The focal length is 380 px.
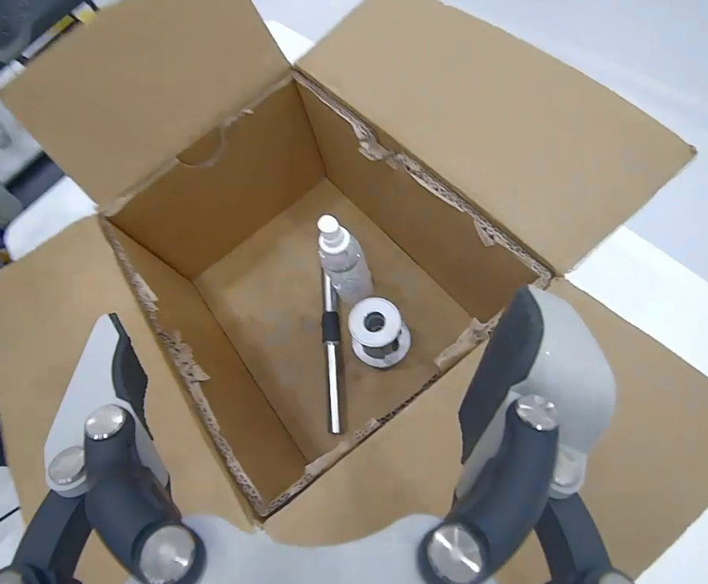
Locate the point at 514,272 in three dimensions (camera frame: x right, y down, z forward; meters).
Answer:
(0.108, -0.010, 0.268)

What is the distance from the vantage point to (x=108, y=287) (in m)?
0.294

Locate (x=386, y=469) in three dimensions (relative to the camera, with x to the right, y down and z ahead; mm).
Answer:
(17, 100, 219)

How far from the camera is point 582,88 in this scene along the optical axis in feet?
0.878

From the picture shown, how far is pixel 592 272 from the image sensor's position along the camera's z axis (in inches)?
15.52

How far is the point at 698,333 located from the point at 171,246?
0.526 meters

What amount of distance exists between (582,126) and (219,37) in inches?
12.30

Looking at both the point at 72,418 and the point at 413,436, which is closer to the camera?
the point at 72,418

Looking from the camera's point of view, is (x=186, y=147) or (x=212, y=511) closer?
(x=212, y=511)

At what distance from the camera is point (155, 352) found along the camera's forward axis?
0.268 meters

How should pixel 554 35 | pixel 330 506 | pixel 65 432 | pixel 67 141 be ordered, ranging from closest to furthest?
1. pixel 65 432
2. pixel 330 506
3. pixel 67 141
4. pixel 554 35

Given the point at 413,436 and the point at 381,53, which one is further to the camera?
the point at 381,53

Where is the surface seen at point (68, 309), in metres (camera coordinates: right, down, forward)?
(-0.226, 0.016, 0.291)

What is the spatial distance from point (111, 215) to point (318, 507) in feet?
0.998

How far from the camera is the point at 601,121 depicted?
0.259m

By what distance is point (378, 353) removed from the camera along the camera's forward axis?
35.7cm

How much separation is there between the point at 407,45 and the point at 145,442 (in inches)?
13.85

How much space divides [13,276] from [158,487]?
360 mm

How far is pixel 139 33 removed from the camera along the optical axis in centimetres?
30.7

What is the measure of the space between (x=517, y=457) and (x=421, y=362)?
315 mm

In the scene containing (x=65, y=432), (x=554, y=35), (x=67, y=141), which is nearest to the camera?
(x=65, y=432)

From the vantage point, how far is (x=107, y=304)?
0.288 m

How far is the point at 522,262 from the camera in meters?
0.253
